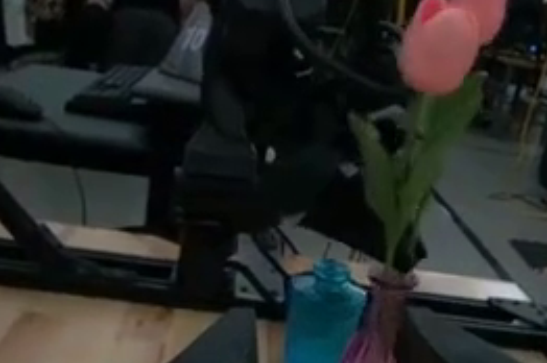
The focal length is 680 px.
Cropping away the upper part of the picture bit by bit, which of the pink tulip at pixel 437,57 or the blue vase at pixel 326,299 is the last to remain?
The blue vase.
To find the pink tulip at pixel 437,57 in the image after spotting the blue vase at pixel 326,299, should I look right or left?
Right.
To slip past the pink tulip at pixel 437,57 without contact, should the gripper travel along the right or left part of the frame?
Left.
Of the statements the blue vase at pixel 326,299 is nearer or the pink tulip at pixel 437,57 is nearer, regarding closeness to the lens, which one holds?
The pink tulip is nearer.
